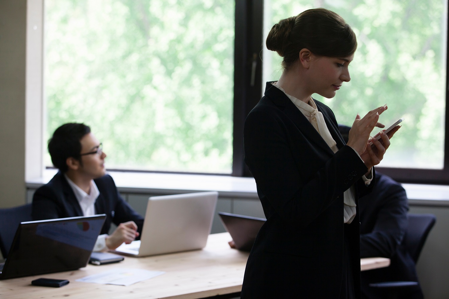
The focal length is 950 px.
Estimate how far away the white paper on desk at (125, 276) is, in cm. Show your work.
Endpoints: (77, 280), (164, 272)
Actual span ≈ 35.0 cm
Span in pixels = √((164 − 77)² + (280 − 272)²) = 87 px
Depth = focal length × actual span / span in pixels = 950 × 35.0 / 87 = 382.2 cm
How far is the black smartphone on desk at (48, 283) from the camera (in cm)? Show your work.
Endpoints: (31, 281), (67, 284)
Actual span ≈ 13.7 cm
Span in pixels = √((67 − 31)² + (284 − 281)²) = 36 px
Depth = focal length × actual span / span in pixels = 950 × 13.7 / 36 = 361.5 cm
